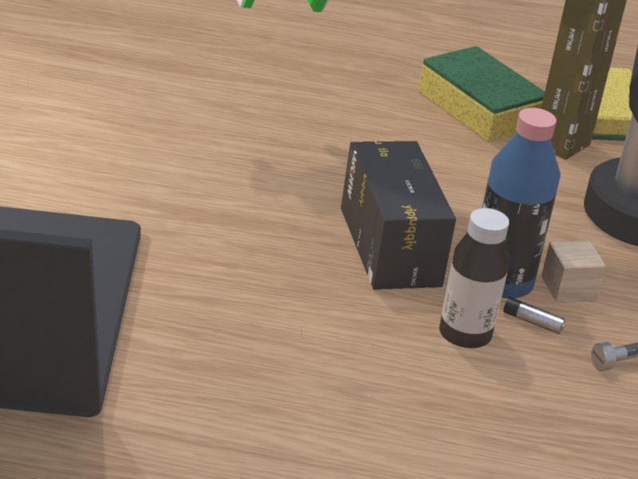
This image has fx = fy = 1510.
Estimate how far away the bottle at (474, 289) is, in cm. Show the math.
Actual span ≈ 11.6 cm
Edges: (462, 347), (491, 209)
Span in pixels = √((491 - 462)² + (347 - 209)²) = 141 px
Distance from the camera = focal length × actual span / span in pixels = 1510 × 11.6 / 141 = 124.2 cm
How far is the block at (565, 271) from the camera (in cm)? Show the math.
Actual span ≈ 5.5 cm
Edges: (542, 271), (604, 271)
Span in pixels = 604 - 542 = 62 px
Distance from the camera = focal length × actual span / span in pixels = 1510 × 5.5 / 62 = 134.0 cm
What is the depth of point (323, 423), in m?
1.113
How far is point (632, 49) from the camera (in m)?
1.696
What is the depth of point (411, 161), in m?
1.298
